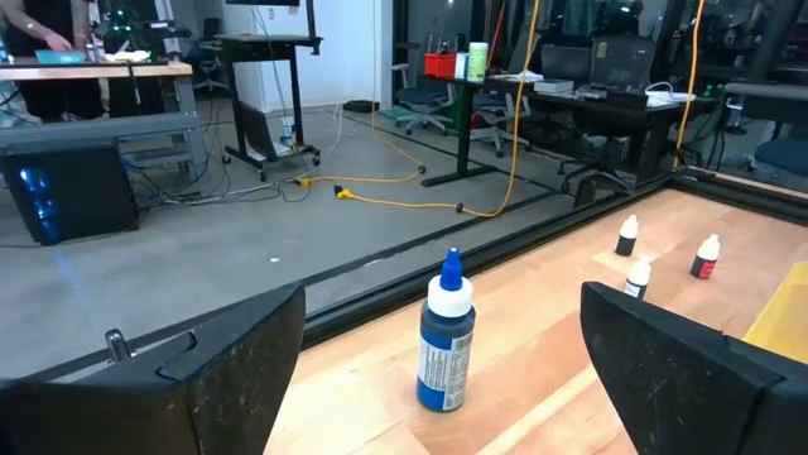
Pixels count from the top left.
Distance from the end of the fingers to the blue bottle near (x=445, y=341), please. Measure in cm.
14.8

